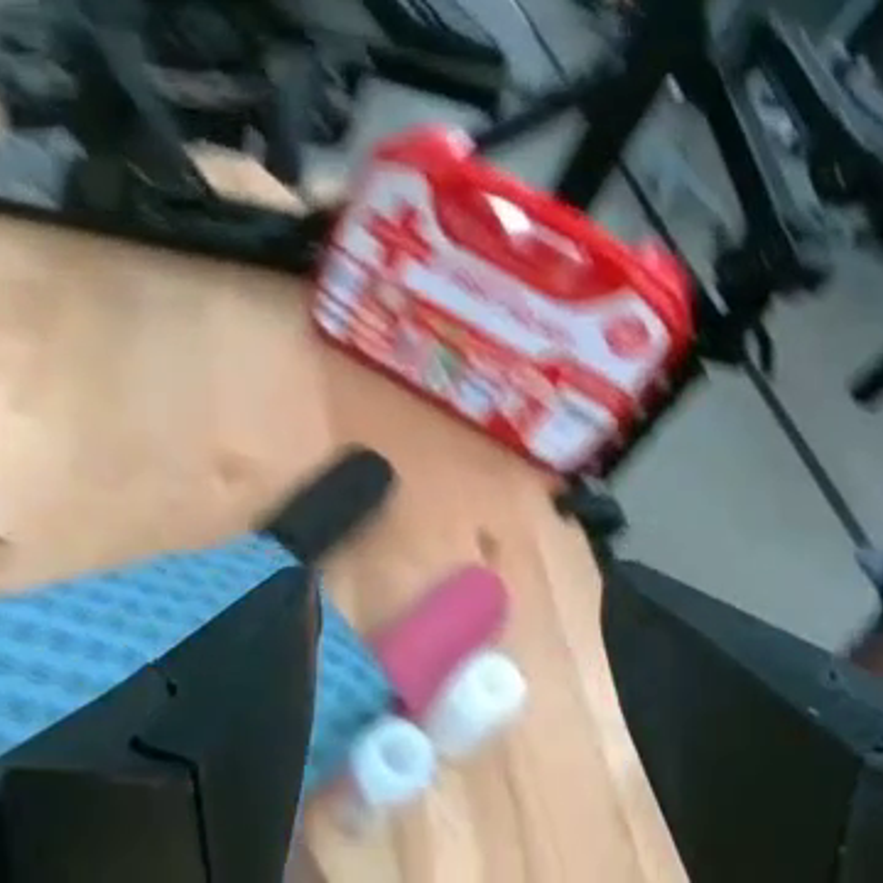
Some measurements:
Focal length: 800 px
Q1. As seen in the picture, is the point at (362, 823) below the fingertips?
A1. yes

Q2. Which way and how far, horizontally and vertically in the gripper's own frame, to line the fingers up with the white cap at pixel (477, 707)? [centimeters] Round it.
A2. right by 3 centimeters, down by 19 centimeters

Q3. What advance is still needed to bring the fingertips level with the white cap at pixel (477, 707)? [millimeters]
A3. 221 millimeters

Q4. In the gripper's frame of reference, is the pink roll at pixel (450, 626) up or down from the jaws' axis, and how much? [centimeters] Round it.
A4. down by 18 centimeters

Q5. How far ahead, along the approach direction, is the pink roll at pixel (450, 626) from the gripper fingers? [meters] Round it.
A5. 0.28 meters

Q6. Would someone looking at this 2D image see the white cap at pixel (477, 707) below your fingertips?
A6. yes

